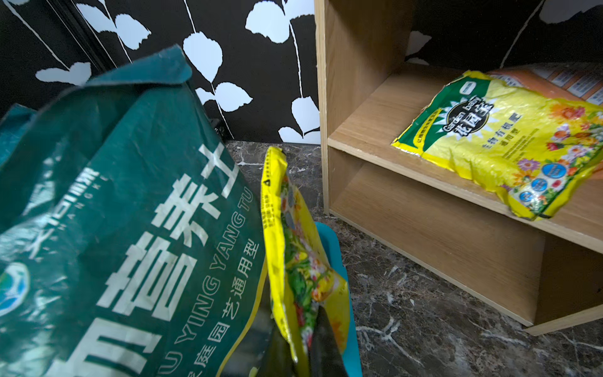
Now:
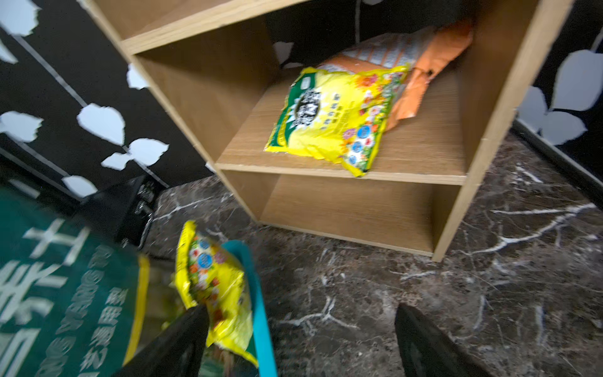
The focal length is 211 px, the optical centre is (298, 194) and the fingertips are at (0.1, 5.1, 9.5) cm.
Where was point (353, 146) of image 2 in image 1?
[534, 183]
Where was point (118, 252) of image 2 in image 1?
[255, 200]
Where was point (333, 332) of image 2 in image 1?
[392, 356]
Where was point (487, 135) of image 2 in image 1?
out of view
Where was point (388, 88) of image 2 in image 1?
[601, 130]
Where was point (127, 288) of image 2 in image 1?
[257, 244]
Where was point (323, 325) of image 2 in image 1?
[382, 344]
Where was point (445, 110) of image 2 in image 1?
out of view
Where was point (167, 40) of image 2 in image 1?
out of view
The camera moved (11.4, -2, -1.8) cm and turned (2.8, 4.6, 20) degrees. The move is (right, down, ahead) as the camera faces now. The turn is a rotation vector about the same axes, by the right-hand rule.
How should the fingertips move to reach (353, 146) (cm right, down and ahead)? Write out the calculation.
Same point in image 1: (534, 183)
Lens distortion: small
Without the rotation = (534, 183) rotated by (-2.8, -4.6, -20) degrees = (483, 123)
Disparity in x = 483 - 353 = 130 px
Pixels from centre = 483 - 298 = 185 px
Depth = (focal length · move right - pixels from centre · move ahead) / disparity = (211 · 11.4 - 185 · (-1.8)) / 130 = (2405.4 - (-333)) / 130 = 2738.4 / 130 = 21.1 cm
Right of the camera ≈ 5.5 cm
Down from the camera ≈ -4.4 cm
From the fingertips = (right, down, depth) - fingertips = (5.5, -4.4, 21.1) - (0.1, 5.1, 9.5) = (5.4, -9.5, 11.6) cm
Between the fingers? no
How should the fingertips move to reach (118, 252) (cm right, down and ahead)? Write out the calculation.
Same point in image 1: (255, 200)
Lens distortion: small
Without the rotation = (255, 200) rotated by (-2.8, -4.6, -20) degrees = (244, 228)
Disparity in x = 244 - 118 = 126 px
Pixels from centre = 244 - 298 = -54 px
Depth = (focal length · move right - pixels from centre · move ahead) / disparity = (211 · 11.4 - (-54) · (-1.8)) / 126 = (2405.4 - 97.2) / 126 = 2308.2 / 126 = 18.3 cm
Right of the camera ≈ -15.6 cm
Down from the camera ≈ 4.7 cm
From the fingertips = (right, down, depth) - fingertips = (-15.6, 4.7, 18.3) - (0.1, 5.1, 9.5) = (-15.7, -0.4, 8.8) cm
Between the fingers? no
